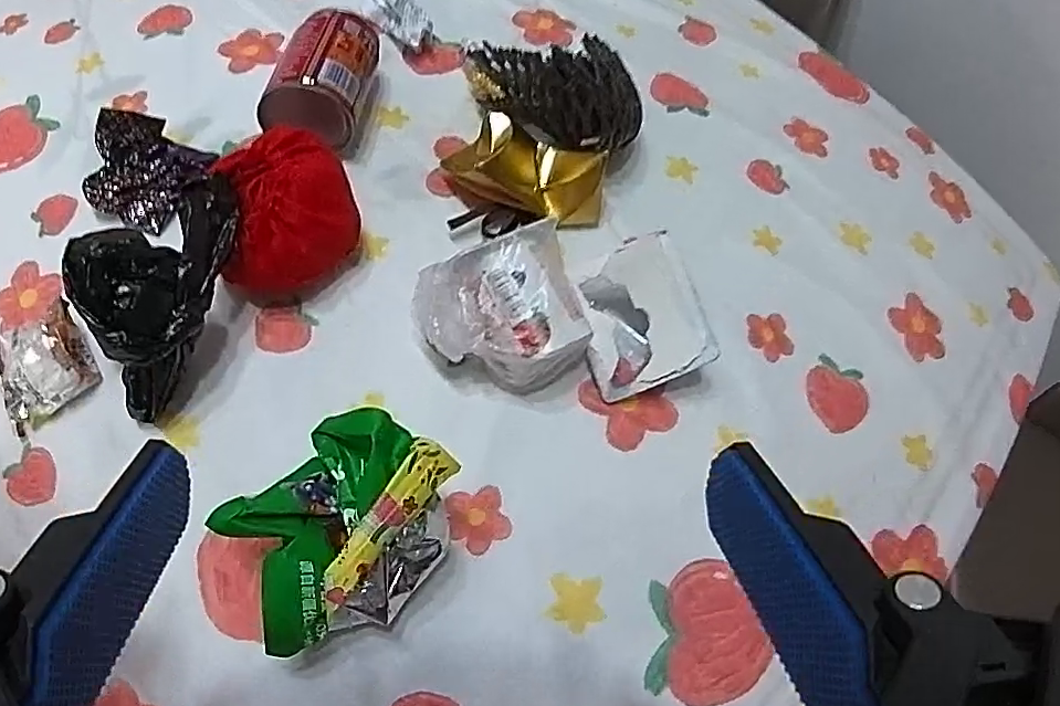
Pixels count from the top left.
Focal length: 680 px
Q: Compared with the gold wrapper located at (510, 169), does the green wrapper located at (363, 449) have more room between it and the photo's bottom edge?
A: No.
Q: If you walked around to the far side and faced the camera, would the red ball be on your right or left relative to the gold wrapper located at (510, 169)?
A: Right.
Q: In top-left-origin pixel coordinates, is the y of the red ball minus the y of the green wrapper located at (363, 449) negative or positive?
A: Negative.
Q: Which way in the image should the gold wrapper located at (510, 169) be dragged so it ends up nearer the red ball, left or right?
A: Left.
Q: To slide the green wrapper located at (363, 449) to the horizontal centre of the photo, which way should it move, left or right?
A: Right.
